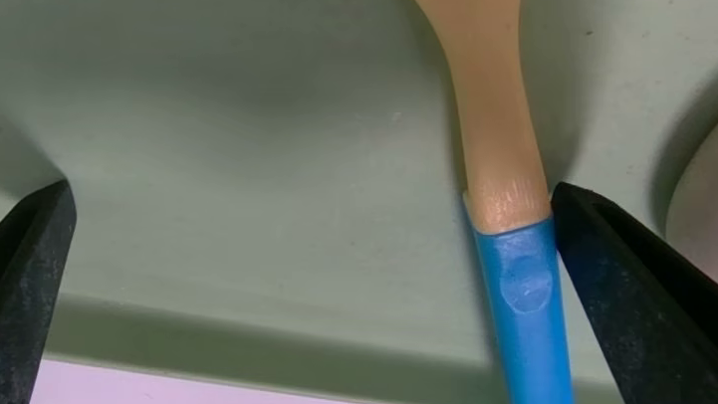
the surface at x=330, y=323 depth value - 148 mm
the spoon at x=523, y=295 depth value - 133 mm
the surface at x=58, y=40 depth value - 94 mm
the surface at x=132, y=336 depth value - 136 mm
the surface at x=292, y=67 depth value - 104 mm
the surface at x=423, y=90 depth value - 111 mm
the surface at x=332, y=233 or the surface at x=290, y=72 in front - The surface at x=290, y=72
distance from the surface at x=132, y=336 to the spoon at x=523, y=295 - 83 mm
